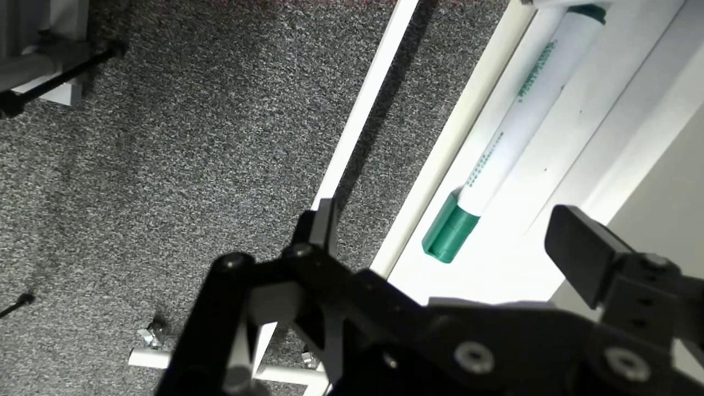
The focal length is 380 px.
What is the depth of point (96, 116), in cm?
77.4
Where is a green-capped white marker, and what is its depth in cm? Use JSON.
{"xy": [458, 218], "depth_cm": 21.1}
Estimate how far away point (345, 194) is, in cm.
95.7
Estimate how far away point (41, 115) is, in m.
0.756
